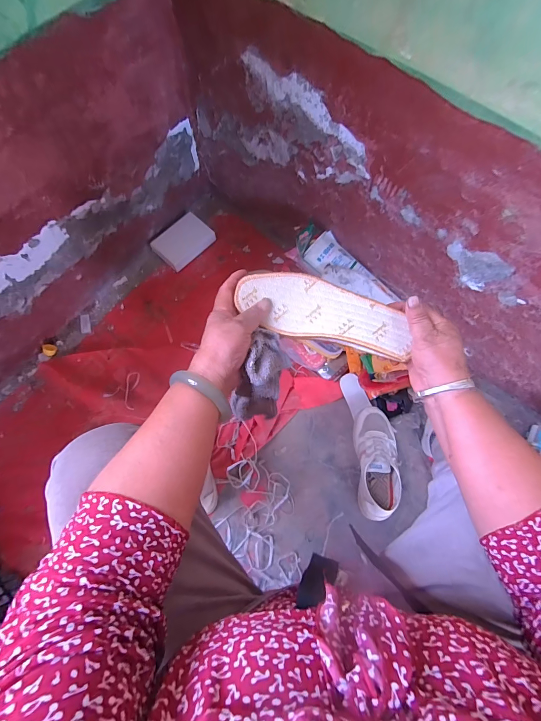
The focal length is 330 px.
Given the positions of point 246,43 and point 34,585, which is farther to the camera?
point 246,43

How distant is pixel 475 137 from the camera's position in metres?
0.461

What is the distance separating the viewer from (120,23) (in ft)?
1.853

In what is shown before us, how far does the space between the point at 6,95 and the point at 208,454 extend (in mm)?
615

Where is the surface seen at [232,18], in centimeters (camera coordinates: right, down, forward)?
(-6.3, -56.6, 55.2)

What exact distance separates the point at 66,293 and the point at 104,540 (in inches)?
29.34

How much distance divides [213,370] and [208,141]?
761mm

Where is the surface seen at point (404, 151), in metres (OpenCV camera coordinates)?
(0.216, -0.338, 0.539)

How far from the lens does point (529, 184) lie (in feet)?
1.526

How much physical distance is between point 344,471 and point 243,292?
56.7cm

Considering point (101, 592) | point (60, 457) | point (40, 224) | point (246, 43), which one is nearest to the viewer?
point (101, 592)

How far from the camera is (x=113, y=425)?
0.358 meters

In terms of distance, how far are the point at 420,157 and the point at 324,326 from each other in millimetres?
363

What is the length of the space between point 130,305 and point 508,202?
2.755ft

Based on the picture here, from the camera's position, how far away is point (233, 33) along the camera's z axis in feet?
1.878

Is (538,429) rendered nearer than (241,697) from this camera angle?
No

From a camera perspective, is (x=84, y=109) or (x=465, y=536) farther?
(x=84, y=109)

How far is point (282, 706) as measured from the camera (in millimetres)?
192

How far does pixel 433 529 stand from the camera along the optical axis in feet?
1.353

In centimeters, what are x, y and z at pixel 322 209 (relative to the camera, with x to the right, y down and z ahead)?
(11.9, -34.6, 76.5)

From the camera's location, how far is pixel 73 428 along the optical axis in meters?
0.816

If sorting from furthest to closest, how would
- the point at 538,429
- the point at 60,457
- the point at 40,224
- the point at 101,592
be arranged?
the point at 538,429, the point at 40,224, the point at 60,457, the point at 101,592

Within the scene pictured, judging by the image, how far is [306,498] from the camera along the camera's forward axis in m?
0.771
